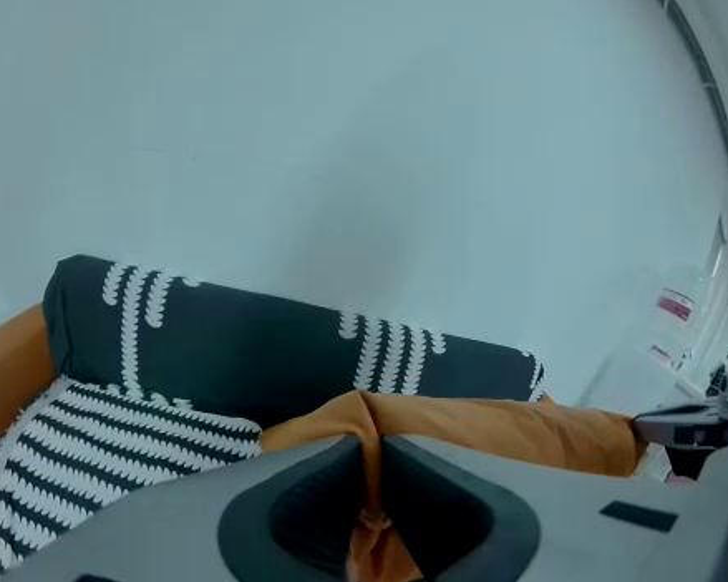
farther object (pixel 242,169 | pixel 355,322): pixel 355,322
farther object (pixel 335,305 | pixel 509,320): pixel 509,320
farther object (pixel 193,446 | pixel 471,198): pixel 471,198
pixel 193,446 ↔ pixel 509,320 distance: 96.0 cm
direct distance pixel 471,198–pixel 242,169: 55.4 cm
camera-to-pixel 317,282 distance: 61.9 cm
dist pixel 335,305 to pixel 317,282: 7.9 cm
